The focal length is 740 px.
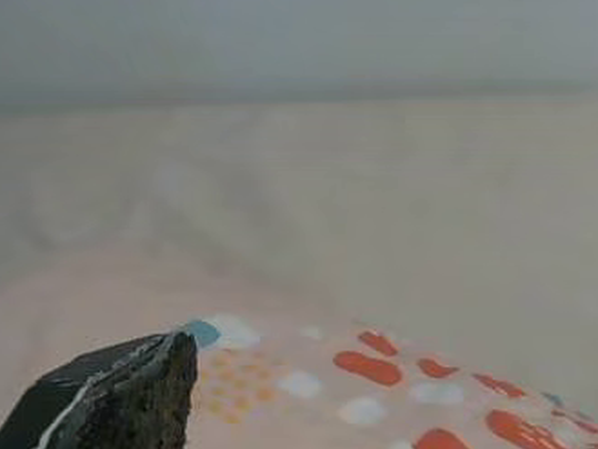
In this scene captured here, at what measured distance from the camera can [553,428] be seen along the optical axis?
349 mm

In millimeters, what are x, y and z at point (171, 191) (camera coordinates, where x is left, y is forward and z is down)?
(135, 820, -32)

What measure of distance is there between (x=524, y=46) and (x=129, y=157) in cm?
47.4

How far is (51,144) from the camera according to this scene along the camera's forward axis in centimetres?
91.6

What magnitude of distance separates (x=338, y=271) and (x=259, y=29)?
14.27 inches

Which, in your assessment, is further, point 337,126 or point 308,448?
point 337,126

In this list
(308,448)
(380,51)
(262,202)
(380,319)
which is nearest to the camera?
(308,448)

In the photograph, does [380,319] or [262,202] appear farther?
[262,202]

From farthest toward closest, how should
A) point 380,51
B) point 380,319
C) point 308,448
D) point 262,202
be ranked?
point 380,51
point 262,202
point 380,319
point 308,448

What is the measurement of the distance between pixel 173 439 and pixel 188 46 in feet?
2.848

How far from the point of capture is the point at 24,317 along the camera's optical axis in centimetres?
43.0

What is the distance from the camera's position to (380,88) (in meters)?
0.922

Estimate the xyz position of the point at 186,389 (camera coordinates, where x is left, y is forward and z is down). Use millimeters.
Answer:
(16, 106, 24)

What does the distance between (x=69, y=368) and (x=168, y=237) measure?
0.683 meters

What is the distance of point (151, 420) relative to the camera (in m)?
0.091

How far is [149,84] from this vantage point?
0.956 m

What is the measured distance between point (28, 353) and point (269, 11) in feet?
1.959

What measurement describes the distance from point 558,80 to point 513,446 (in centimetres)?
66.2

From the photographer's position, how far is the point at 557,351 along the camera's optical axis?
558mm

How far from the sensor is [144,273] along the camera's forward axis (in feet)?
1.552

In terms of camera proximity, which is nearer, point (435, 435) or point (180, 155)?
point (435, 435)

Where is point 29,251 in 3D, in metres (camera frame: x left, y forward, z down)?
(0.269, 0.773, 0.030)

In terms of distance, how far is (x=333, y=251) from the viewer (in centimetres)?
70.8
